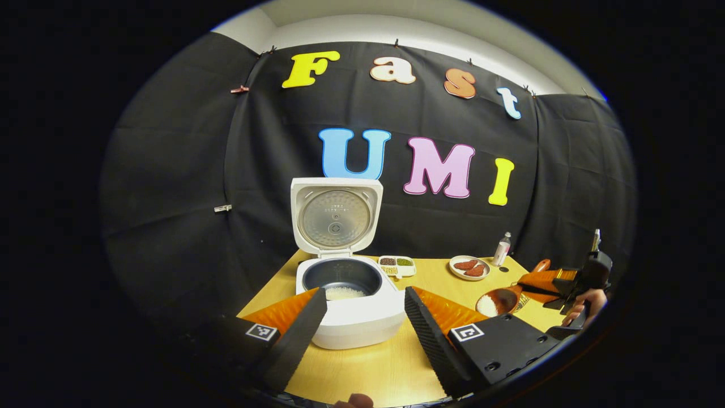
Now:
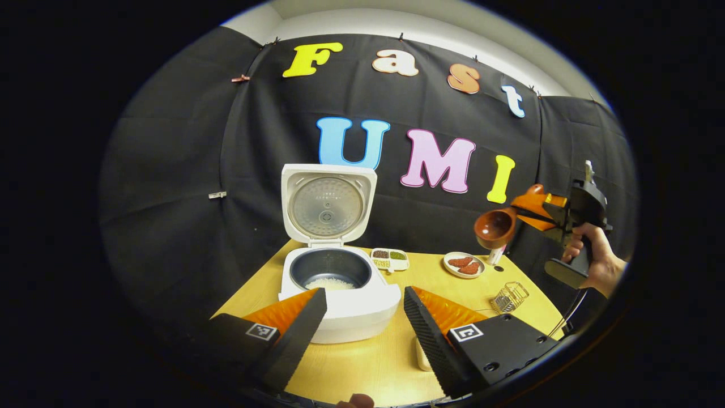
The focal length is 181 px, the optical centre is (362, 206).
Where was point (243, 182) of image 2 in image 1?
[248, 195]
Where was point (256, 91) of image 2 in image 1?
[256, 102]
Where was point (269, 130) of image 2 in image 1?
[272, 142]
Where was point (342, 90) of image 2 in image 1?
[342, 100]
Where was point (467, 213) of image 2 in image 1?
[470, 217]
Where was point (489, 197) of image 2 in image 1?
[491, 200]
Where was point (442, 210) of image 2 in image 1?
[446, 215]
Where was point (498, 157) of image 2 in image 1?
[498, 160]
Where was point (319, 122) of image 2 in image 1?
[321, 134]
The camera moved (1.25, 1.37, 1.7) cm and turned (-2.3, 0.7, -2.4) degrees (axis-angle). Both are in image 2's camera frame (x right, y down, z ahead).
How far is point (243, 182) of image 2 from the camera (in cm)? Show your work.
In image 1: (248, 195)
Lens distortion: too large to triangulate
Depth by eye ≈ 75.4 cm
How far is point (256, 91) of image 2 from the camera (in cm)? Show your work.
In image 1: (256, 102)
Lens distortion: too large to triangulate
Depth by eye ≈ 63.1 cm
